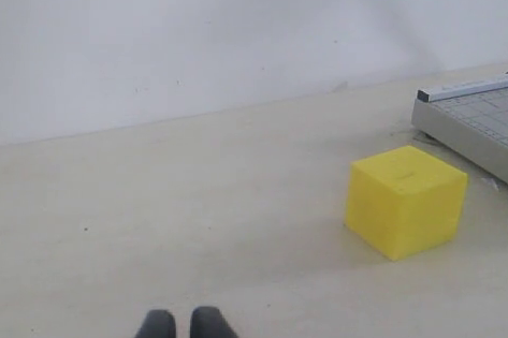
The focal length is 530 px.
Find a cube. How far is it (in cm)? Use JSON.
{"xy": [407, 200], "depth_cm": 37.6}
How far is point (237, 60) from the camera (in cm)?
65.2
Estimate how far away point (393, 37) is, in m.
0.68
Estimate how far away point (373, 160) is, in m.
0.42
